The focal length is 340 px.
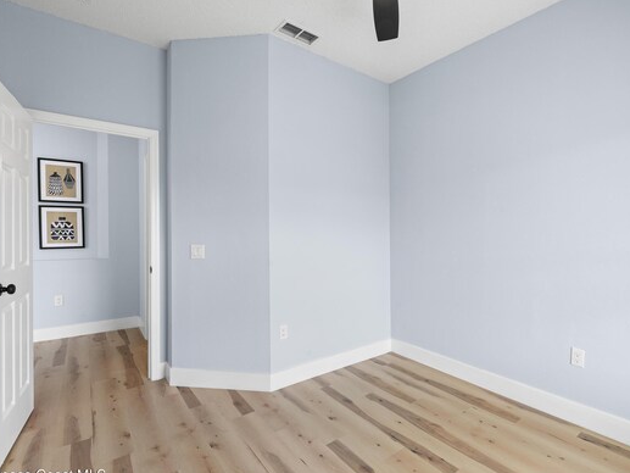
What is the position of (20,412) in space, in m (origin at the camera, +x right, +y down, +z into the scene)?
(-1.76, 1.06, 2.15)

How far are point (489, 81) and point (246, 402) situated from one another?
9.96ft

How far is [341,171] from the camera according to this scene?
316 cm

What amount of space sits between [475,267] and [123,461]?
2.65 meters

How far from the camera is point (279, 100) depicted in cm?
277

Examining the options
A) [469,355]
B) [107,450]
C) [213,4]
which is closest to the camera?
[107,450]

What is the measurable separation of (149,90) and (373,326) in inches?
114

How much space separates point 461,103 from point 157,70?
2.54 m

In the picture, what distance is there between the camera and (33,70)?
249cm

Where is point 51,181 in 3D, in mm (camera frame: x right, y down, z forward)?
(-2915, -616, 3996)

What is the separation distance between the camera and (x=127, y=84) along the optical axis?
281 centimetres

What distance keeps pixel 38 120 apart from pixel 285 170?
1.73 m

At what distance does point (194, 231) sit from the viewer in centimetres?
278

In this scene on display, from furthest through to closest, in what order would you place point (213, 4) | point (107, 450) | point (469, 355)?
point (469, 355) → point (213, 4) → point (107, 450)

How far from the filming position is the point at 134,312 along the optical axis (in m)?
4.41

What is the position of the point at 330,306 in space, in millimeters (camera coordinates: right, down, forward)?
(150, 628, 3075)

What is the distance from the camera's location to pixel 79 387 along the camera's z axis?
9.09ft

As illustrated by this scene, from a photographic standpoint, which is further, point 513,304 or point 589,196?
point 513,304

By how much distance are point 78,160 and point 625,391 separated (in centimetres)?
536

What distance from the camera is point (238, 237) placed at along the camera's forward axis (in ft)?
9.01

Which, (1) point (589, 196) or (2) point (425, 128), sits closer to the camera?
(1) point (589, 196)

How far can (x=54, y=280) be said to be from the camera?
3.97 meters
